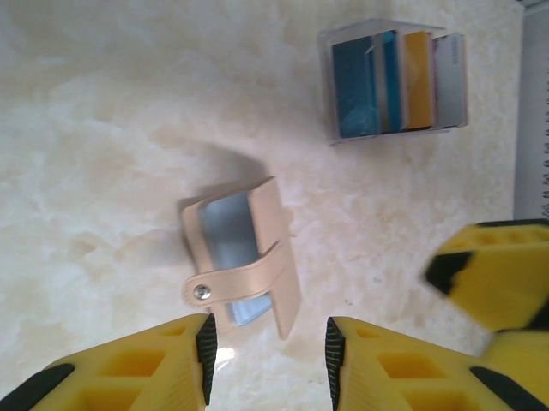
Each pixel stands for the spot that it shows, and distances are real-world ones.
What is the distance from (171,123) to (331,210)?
0.570ft

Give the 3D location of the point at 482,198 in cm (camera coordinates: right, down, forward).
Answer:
(35.7, -1.7, 55.8)

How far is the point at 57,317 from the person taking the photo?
193mm

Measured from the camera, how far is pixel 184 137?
23.7 centimetres

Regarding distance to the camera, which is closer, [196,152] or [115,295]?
[115,295]

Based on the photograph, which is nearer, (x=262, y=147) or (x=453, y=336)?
(x=262, y=147)

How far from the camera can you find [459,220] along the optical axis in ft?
1.66

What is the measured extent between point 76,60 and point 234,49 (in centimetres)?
11.3

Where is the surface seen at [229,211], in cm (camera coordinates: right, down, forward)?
(-2.9, 0.3, 24.7)

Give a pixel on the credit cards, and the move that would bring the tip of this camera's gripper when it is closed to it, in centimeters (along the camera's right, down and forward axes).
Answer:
(417, 79), offset (13.6, -15.4, 21.5)

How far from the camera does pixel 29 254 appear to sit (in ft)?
0.60

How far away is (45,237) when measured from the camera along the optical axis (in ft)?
0.62

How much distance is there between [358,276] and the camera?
14.26 inches

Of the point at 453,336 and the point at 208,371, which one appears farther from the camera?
the point at 453,336

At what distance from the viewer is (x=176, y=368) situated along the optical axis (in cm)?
6.2

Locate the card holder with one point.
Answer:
(244, 257)

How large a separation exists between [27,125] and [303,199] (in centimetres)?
21.0

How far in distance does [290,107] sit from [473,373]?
26.4 centimetres

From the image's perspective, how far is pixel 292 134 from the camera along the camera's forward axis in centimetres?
29.8
